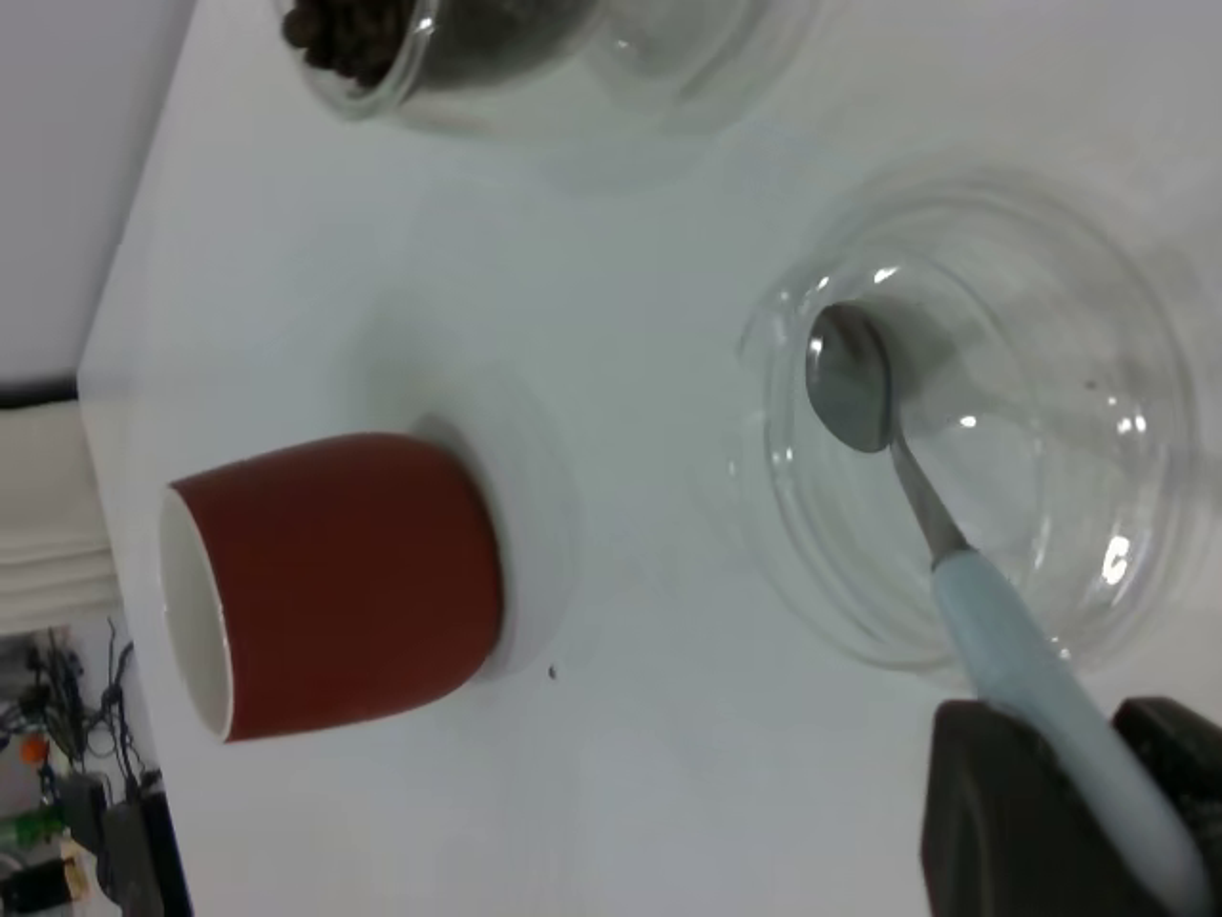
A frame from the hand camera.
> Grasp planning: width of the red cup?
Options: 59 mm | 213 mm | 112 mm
112 mm
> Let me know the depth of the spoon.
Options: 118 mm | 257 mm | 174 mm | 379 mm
118 mm
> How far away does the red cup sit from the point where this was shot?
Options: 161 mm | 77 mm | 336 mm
336 mm
